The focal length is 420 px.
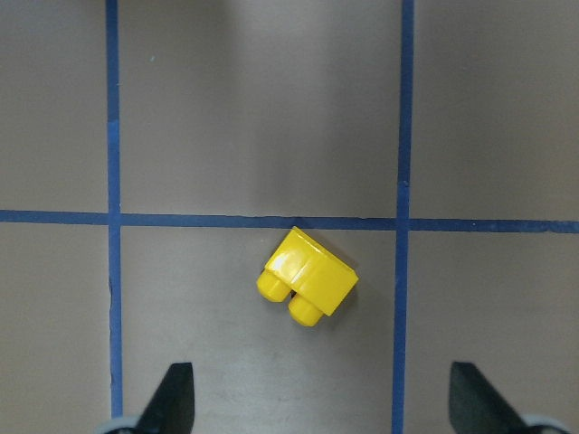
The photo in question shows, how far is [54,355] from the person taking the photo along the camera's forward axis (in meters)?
0.361

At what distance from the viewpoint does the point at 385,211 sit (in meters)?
0.346

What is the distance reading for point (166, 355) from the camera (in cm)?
35.8

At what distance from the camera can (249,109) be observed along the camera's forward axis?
0.346 metres

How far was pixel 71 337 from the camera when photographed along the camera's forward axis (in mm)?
359

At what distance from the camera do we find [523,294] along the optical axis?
1.138 feet

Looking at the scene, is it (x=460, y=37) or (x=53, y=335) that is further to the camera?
(x=53, y=335)

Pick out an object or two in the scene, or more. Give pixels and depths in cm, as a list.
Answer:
- yellow brick [308,278]: 31.9 cm

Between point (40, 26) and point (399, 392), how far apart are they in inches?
16.87

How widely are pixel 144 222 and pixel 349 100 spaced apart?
19.8 centimetres

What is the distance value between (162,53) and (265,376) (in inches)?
11.14

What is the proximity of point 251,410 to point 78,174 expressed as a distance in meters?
0.249

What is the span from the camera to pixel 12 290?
359mm

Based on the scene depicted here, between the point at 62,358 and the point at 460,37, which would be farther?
the point at 62,358

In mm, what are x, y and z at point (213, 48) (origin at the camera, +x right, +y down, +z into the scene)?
(-65, -140, 344)

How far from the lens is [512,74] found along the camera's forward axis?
0.338 metres

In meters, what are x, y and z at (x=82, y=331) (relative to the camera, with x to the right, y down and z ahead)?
(-0.179, 0.097, 0.359)
